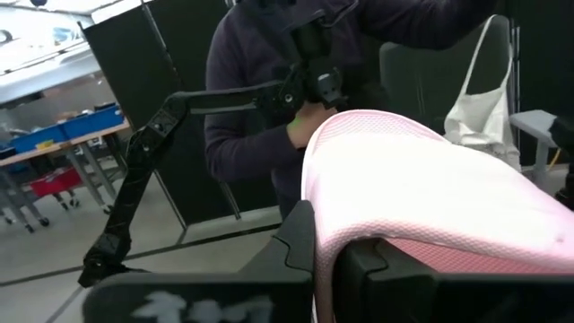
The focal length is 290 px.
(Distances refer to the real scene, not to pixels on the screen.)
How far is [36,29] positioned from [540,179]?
524.5 centimetres

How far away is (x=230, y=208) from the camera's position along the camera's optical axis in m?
2.530

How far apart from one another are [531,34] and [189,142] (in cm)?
231.8

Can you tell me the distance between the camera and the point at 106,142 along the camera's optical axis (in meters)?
3.338

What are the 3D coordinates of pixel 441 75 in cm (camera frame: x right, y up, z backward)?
(62.3, 36.0, -117.0)

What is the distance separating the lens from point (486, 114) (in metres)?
1.064

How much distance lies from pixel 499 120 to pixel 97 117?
3.209 metres

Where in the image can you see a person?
[247, 140]

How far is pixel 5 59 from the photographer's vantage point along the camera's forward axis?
370.9 cm

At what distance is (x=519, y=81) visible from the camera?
1668 millimetres

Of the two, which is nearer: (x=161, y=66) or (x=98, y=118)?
(x=161, y=66)

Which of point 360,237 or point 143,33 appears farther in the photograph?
point 143,33

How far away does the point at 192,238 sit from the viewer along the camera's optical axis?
252.2 centimetres

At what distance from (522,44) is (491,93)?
873 mm

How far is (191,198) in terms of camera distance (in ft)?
8.195

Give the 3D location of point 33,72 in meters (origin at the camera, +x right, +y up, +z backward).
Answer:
(-3.275, 1.182, -3.680)

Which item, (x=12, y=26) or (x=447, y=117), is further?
(x=12, y=26)

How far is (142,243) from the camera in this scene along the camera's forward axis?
2.626 m
